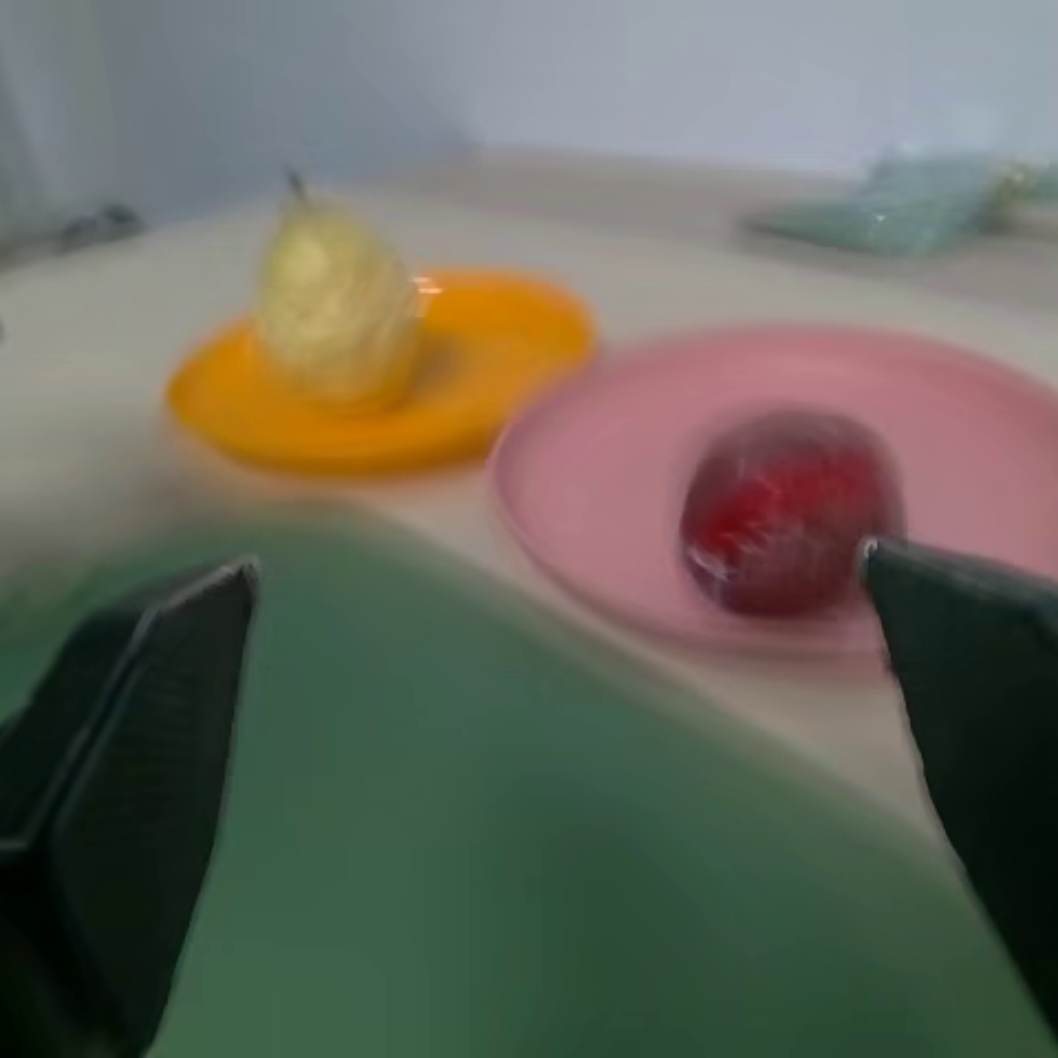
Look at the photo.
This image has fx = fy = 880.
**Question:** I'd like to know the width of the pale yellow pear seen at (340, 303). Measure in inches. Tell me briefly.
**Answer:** Edge to edge, the pale yellow pear seen at (340, 303) spans 2.7 in.

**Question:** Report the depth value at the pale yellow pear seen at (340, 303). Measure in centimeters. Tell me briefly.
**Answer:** Along the camera's viewing axis, the pale yellow pear seen at (340, 303) is 34.5 cm out.

